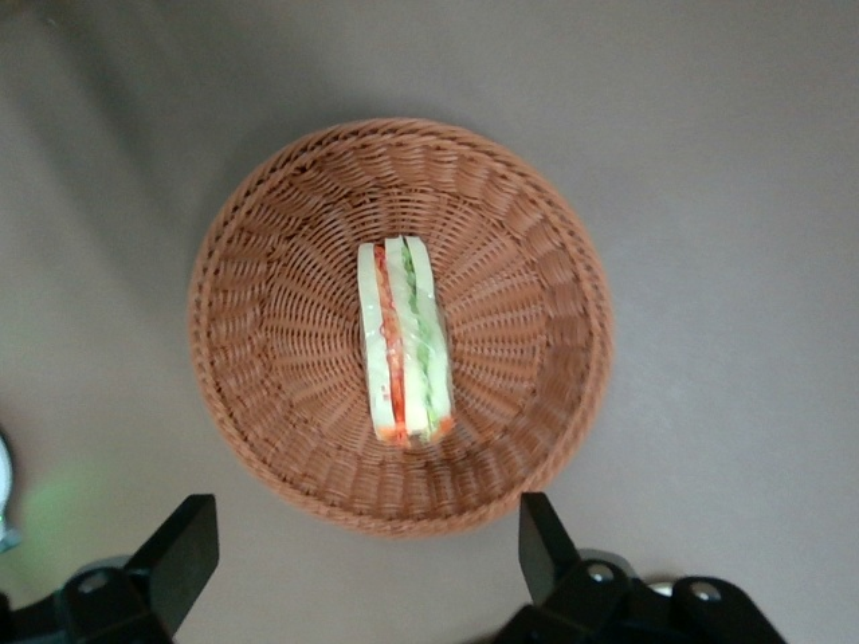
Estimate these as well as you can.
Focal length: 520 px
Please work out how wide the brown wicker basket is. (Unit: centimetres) 28.6 cm
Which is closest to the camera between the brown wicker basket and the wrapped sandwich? the wrapped sandwich
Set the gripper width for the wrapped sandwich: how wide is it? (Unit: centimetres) 4.9 cm
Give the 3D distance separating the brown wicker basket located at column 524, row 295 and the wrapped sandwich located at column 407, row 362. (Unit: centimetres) 11.8 cm
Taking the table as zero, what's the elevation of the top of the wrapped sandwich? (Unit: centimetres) 12.7 cm
